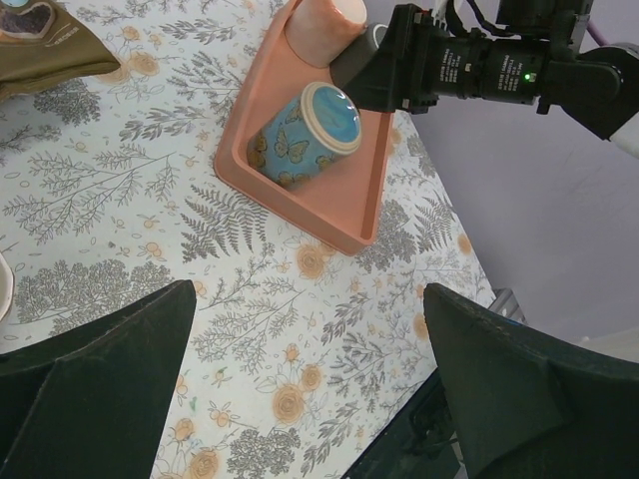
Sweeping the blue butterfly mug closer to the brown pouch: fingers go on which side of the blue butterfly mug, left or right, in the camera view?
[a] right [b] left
[a] right

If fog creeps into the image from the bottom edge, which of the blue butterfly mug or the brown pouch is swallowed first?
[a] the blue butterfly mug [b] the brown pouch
[a] the blue butterfly mug

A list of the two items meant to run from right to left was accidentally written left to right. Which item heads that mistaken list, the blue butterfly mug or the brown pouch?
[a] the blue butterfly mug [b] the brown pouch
[b] the brown pouch

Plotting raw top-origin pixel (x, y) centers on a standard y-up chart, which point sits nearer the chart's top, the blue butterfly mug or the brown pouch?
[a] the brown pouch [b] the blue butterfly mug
[b] the blue butterfly mug

